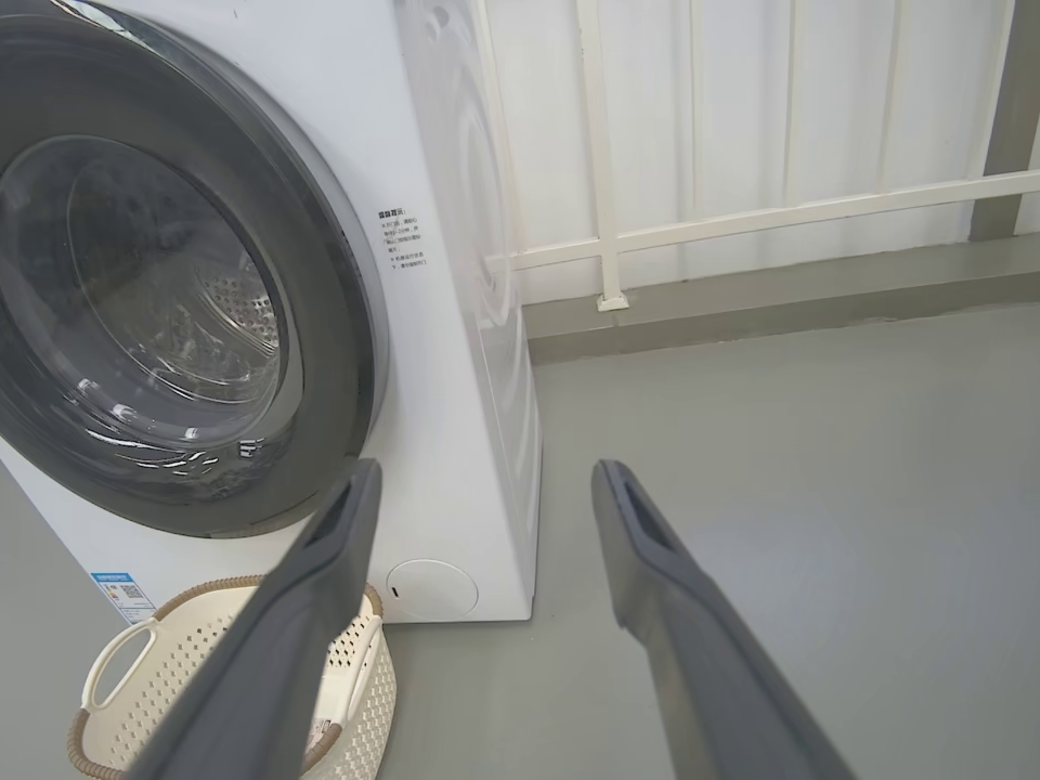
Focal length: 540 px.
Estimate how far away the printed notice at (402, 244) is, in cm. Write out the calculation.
Real span ≈ 4.4 cm
Edge pixels: (396, 208), (407, 267)
Span in the image = √((407 − 396)² + (267 − 208)²) = 60 px
Depth = focal length × real span ÷ span in the image = 540 × 4.4 ÷ 60 = 39.6 cm
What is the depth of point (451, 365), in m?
0.45
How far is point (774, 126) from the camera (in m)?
0.98
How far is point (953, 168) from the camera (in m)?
1.00
